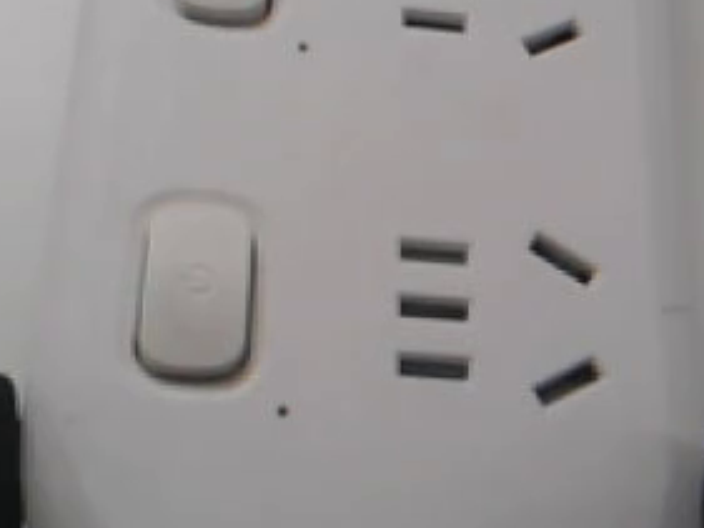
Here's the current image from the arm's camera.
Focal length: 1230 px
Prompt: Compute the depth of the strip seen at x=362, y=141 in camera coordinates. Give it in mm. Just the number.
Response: 129

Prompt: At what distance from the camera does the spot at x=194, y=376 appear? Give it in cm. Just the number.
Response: 11.8

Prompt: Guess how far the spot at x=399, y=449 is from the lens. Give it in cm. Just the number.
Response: 11.8

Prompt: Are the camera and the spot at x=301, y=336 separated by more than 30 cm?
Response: no

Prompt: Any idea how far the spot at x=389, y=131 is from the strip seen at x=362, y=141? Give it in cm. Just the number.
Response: 0.3

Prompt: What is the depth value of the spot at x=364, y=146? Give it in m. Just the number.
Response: 0.129

